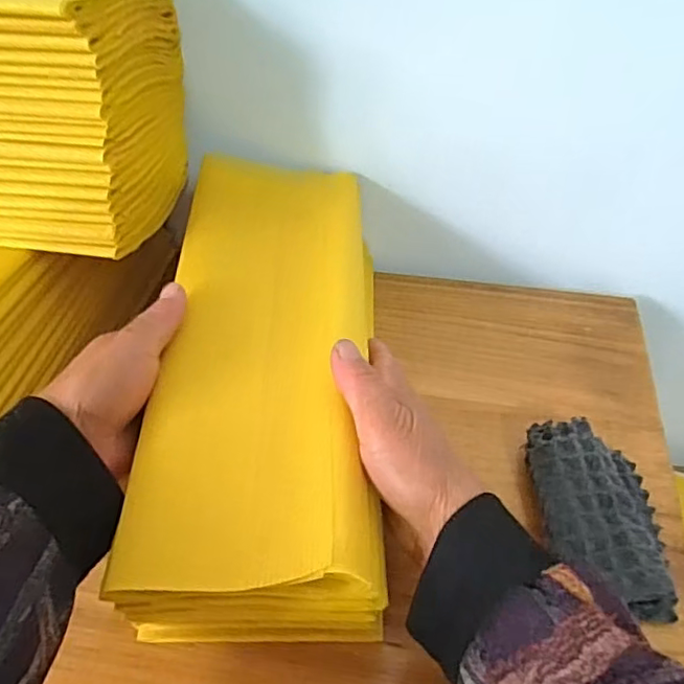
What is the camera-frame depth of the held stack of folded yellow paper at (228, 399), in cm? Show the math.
Edges: (243, 160), (243, 642)
Actual size parallel to the image plane ~ 30.1 cm
Apparent size = 642 - 160 = 482 px
Focal length ~ 610 px
Depth = focal length * actual size / apparent size = 610 * 30.1 / 482 = 38.1 cm
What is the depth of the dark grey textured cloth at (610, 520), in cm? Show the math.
Edges: (584, 418), (637, 619)
Actual size parallel to the image plane ~ 12.3 cm
Apparent size = sqrt((637 - 584)**2 + (619 - 418)**2) = 208 px
Depth = focal length * actual size / apparent size = 610 * 12.3 / 208 = 36.1 cm
